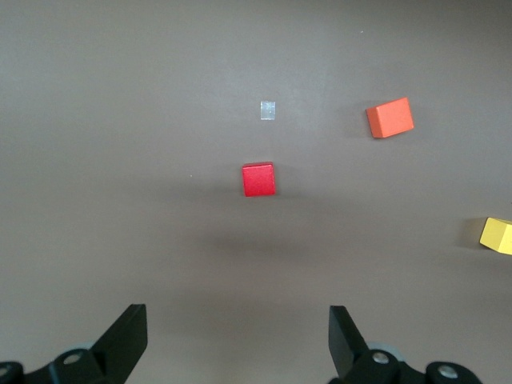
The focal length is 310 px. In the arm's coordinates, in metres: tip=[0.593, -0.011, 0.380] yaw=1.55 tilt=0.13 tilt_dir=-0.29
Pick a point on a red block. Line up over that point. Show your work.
Red block: at (258, 174)
Spot straight below the gripper: (259, 189)
Error right in the image: about -0.001 m
Error up in the image: about 0.025 m
Image right, in the arm's axes = (cos(yaw), sin(yaw)) = (cos(1.55), sin(1.55)) = (0.021, 1.000)
Image up, in the arm's axes = (-sin(yaw), cos(yaw)) = (-1.000, 0.021)
Move = error right * image right + error up * image up = -0.001 * (0.021, 1.000) + 0.025 * (-1.000, 0.021) = (-0.025, 0.000) m
Goal = tip + move = (0.593, -0.011) + (-0.025, 0.000) = (0.568, -0.011) m
Length of the move = sqrt((-0.025)^2 + 0.000^2) = 0.025 m
Lined up to begin with (within 0.02 m)? 0.025 >= 0.02, so no
